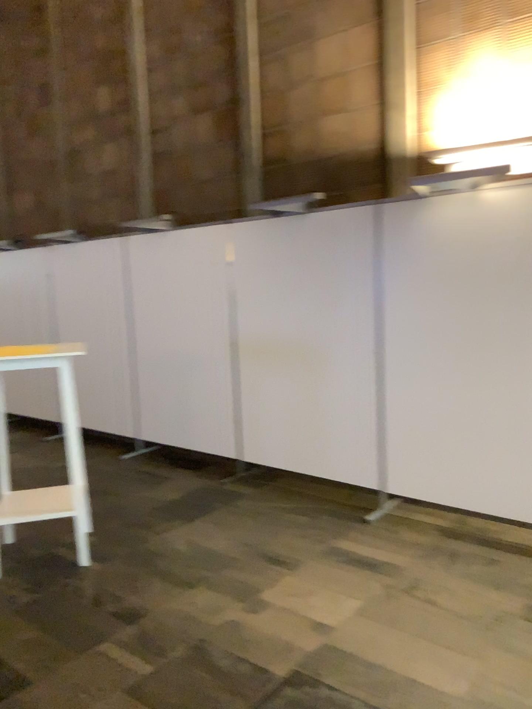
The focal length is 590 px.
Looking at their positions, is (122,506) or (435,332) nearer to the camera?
(435,332)

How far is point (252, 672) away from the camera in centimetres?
225

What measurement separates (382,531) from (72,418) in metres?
1.89

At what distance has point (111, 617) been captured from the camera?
268cm

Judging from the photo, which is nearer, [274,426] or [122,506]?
[122,506]

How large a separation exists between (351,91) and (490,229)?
1.40 meters

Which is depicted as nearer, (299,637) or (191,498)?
(299,637)

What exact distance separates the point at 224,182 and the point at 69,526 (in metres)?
2.75

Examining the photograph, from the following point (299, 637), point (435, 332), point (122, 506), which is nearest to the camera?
point (299, 637)

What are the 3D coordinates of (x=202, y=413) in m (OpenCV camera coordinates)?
(-0.52, 0.49, 4.75)

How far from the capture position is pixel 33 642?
2502mm

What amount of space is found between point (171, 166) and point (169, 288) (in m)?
1.06

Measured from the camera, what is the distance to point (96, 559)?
3236mm

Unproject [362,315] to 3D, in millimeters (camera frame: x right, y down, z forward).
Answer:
(605, -232, 3707)

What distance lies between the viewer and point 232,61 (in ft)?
14.5

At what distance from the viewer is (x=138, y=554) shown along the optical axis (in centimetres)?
329

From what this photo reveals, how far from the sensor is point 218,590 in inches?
113

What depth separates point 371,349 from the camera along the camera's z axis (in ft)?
12.1

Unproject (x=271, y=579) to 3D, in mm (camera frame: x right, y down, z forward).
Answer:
(22, 1145, 2969)

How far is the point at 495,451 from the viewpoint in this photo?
129 inches

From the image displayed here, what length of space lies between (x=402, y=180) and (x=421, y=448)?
1660 millimetres

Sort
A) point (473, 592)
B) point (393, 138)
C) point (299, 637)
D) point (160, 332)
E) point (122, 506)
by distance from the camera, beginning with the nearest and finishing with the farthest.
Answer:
1. point (299, 637)
2. point (473, 592)
3. point (393, 138)
4. point (122, 506)
5. point (160, 332)

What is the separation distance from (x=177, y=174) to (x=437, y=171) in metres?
2.36
